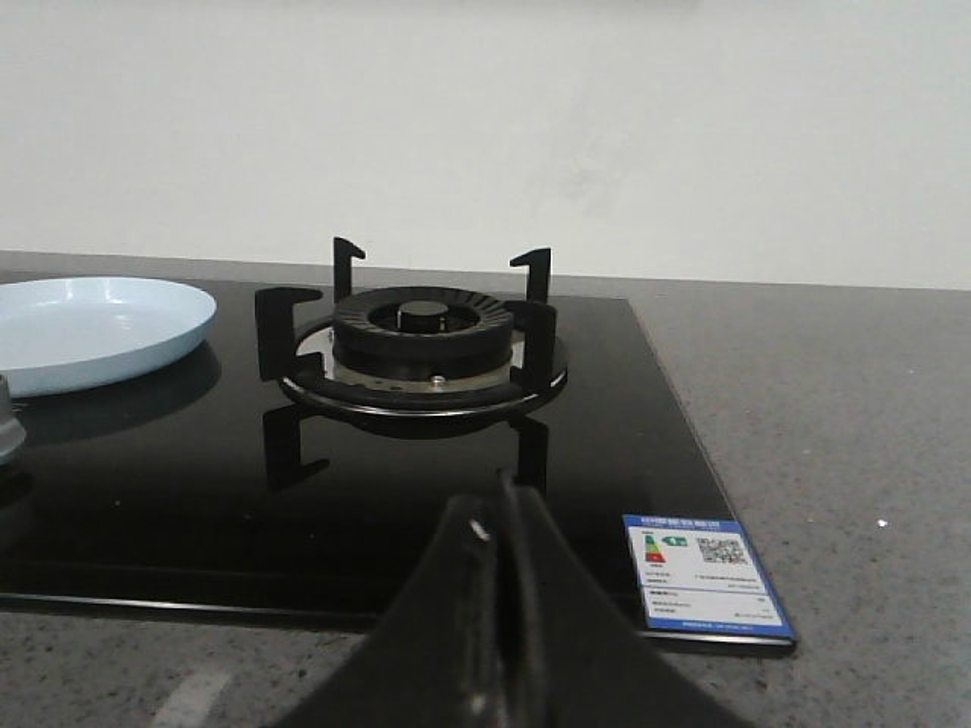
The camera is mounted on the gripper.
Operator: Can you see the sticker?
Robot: yes
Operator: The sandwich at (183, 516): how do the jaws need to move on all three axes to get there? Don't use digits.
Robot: no sandwich in view
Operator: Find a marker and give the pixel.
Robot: not in the image
